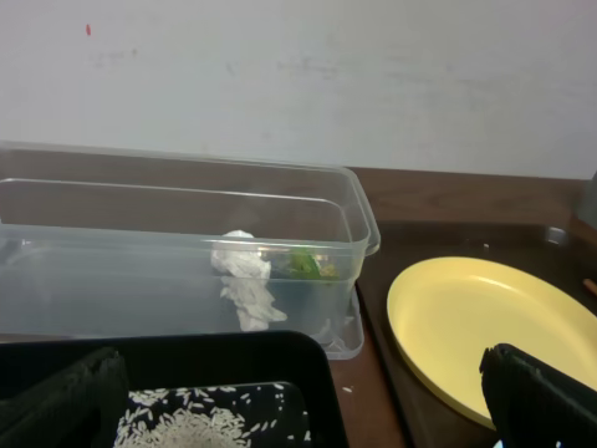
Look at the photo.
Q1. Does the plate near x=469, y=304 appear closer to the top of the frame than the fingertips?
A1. Yes.

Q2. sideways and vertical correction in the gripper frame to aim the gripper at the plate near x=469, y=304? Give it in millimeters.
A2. 151 mm right, 154 mm down.

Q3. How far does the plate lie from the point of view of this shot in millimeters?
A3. 365 mm.

